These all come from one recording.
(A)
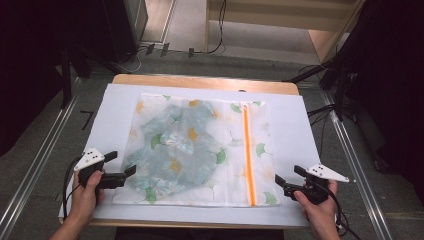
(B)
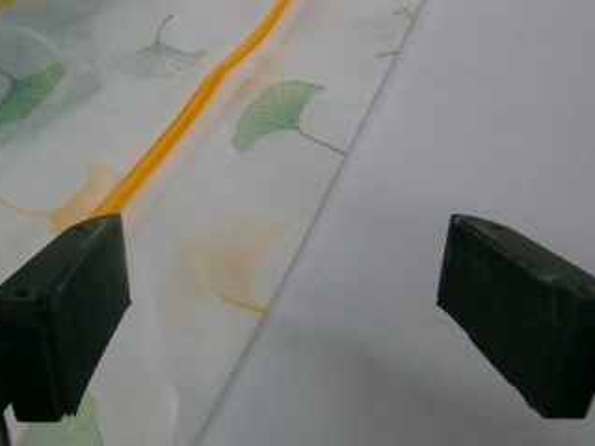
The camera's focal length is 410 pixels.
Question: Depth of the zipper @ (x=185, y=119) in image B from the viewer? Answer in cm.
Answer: Approximately 20.8 centimetres.

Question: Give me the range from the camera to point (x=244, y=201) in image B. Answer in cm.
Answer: Around 17.3 centimetres.

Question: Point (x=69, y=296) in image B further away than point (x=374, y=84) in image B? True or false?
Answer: false

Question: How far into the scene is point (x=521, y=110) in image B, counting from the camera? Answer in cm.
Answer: Its depth is about 19.1 centimetres.

